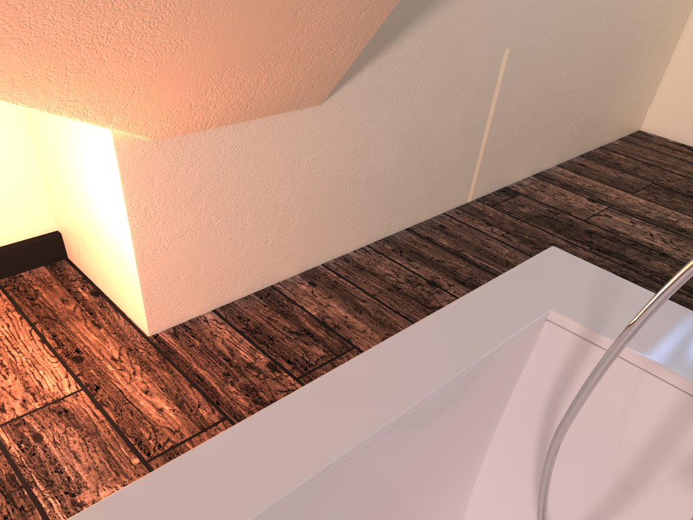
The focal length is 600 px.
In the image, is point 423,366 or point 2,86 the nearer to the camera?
point 423,366

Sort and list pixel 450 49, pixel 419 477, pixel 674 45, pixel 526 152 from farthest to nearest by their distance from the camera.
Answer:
pixel 674 45 > pixel 526 152 > pixel 450 49 > pixel 419 477

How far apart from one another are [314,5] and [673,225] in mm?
1912

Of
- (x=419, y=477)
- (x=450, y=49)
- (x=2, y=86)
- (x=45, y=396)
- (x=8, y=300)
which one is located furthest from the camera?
(x=450, y=49)

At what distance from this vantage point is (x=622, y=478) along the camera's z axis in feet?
2.38

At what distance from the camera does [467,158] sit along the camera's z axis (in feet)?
7.53

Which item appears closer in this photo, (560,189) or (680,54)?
(560,189)

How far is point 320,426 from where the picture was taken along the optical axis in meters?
0.56

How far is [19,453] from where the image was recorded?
132 centimetres

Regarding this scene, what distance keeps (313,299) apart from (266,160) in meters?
0.46

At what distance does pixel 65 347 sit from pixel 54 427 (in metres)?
0.28

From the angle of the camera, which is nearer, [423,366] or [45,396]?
[423,366]

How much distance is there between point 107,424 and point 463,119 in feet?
5.01

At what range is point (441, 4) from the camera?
1757 millimetres

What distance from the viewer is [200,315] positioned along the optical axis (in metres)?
1.74

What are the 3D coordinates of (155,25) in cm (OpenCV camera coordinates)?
(-31, -42, 98)

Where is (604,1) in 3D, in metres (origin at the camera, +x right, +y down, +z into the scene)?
(1.02, -1.12, 2.38)

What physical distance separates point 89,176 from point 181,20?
608 millimetres

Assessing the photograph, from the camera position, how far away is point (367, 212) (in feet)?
6.67

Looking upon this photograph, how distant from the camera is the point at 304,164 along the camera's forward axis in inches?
67.1

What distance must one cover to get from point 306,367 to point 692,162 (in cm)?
250

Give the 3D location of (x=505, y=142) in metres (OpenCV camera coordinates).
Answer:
(0.64, -0.57, 2.42)

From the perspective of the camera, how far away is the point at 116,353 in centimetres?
159
